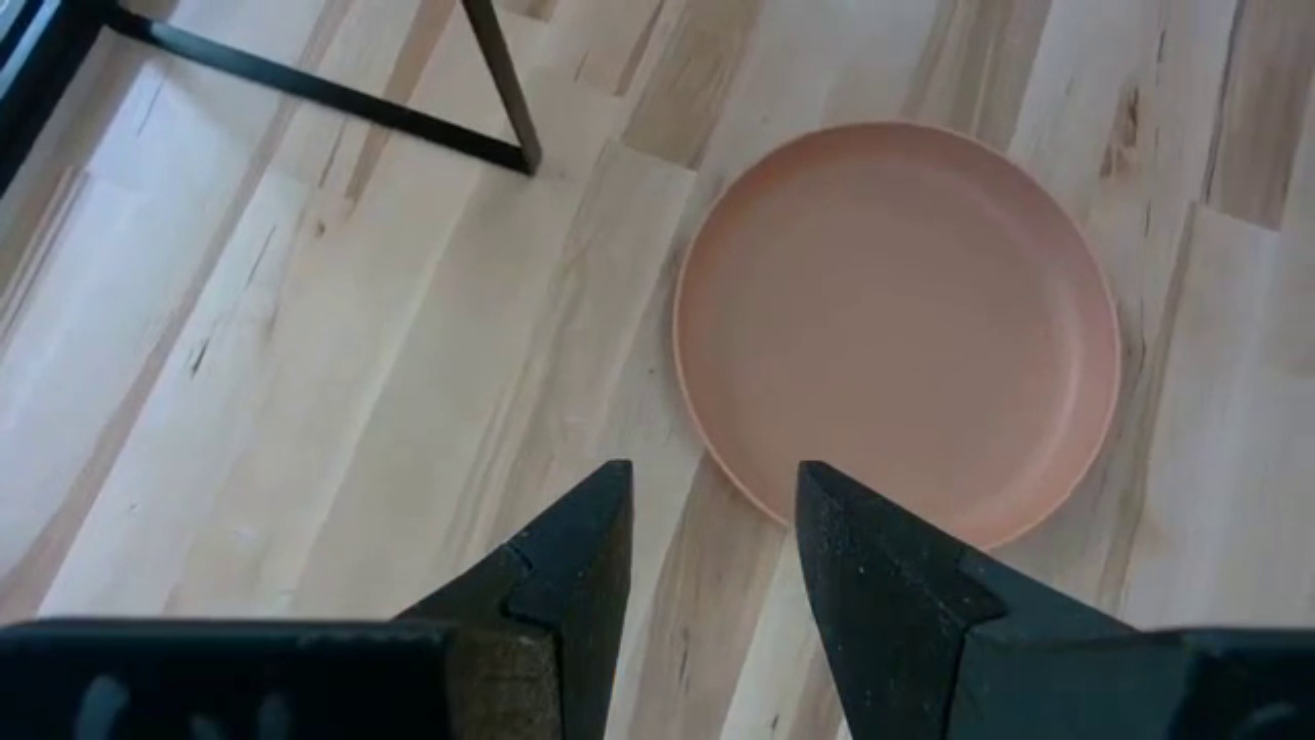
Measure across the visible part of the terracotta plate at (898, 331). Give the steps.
Physical size ~ 19.4 cm
Edge pixels: (674, 304), (1121, 356)
Size in pixels = sqrt((1121 - 674)**2 + (356 - 304)**2) = 450 px
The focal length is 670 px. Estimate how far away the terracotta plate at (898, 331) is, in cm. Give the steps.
Distance = focal length * physical size / size in pixels = 670 * 19.4 / 450 = 28.9 cm
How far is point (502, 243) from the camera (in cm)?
29.1
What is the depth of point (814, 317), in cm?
29.3
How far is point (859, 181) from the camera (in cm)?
30.5
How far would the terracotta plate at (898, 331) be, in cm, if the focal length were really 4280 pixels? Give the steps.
Distance = focal length * physical size / size in pixels = 4280 * 19.4 / 450 = 184.5 cm
